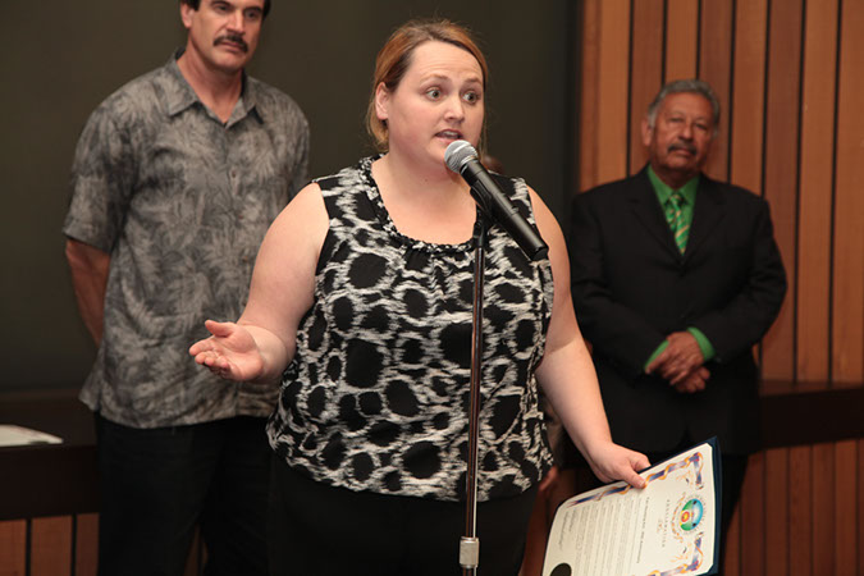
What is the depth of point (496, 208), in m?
2.681
